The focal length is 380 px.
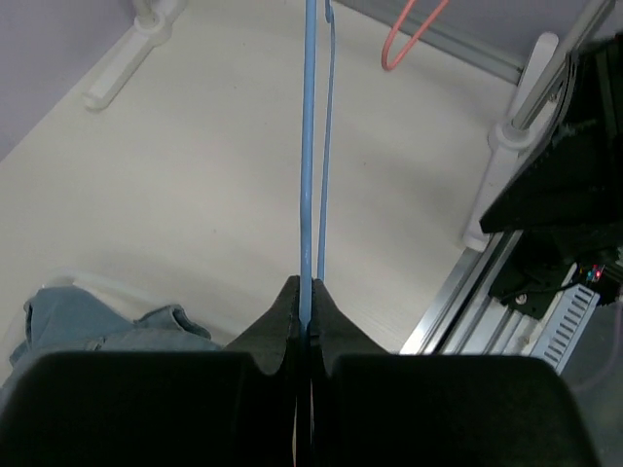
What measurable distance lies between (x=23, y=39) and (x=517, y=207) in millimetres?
708

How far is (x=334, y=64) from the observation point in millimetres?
631

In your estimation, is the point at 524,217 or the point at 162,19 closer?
the point at 524,217

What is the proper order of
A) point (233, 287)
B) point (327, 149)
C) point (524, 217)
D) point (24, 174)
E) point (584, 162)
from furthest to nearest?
point (24, 174)
point (327, 149)
point (233, 287)
point (524, 217)
point (584, 162)

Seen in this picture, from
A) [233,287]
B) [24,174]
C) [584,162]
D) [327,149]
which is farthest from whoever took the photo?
[24,174]

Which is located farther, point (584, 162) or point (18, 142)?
point (18, 142)

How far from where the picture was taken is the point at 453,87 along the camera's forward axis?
599 millimetres

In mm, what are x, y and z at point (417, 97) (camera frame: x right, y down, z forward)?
(165, -221, 599)

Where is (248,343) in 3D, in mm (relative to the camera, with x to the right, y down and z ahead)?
(-14, 23, 82)

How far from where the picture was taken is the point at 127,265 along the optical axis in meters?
0.560

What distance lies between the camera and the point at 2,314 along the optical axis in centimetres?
55.5

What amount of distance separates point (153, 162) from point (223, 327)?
0.296 metres

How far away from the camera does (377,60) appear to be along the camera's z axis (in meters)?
0.627

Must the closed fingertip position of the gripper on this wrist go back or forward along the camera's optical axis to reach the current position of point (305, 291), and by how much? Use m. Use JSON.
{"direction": "back", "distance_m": 0.027}

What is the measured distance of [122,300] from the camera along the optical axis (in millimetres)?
438

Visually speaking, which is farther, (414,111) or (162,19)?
(162,19)

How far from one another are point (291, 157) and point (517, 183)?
39.1cm

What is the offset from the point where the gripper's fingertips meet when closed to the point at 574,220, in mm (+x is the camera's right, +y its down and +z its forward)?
(167, -30, 87)

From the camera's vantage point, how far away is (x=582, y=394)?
45.9 cm

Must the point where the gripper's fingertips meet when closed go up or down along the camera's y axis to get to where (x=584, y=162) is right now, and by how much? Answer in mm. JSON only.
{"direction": "up", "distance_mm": 63}

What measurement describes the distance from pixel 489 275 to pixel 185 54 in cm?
61.5

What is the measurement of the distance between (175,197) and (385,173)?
12.72 inches

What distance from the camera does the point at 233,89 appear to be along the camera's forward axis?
63.4cm

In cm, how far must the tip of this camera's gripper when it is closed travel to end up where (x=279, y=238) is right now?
40.4

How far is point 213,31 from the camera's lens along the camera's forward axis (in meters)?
0.675

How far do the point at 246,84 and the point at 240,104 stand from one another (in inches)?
1.61

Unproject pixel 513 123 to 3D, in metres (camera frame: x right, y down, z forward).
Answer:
(0.277, -0.158, 0.520)
